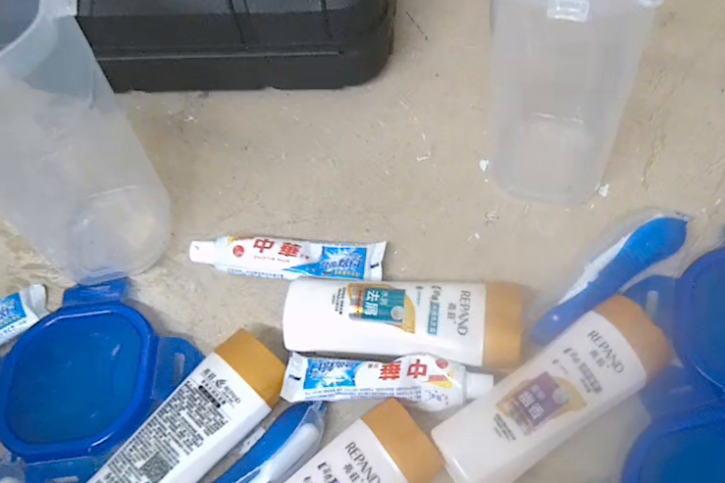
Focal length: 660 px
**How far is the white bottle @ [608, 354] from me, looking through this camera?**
Estimated at 312 mm.

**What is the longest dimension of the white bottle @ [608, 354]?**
My estimate is 119 mm.

